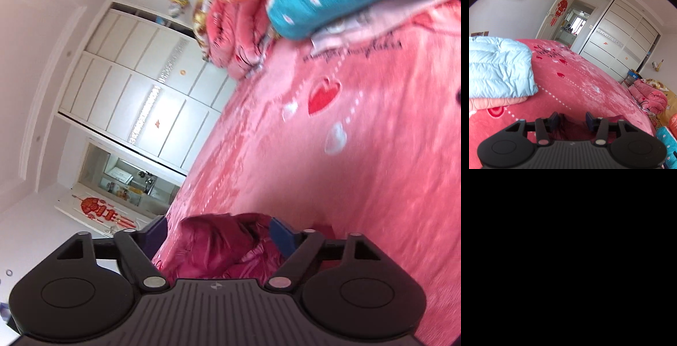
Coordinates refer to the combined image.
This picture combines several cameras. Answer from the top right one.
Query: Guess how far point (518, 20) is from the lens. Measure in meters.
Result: 1.122
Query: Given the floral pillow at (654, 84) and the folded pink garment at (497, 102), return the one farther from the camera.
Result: floral pillow
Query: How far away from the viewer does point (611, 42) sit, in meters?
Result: 1.864
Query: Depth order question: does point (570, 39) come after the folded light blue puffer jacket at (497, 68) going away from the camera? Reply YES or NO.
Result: YES
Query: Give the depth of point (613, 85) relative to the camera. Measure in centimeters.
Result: 97.7
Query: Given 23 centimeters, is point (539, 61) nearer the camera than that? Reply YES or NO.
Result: NO
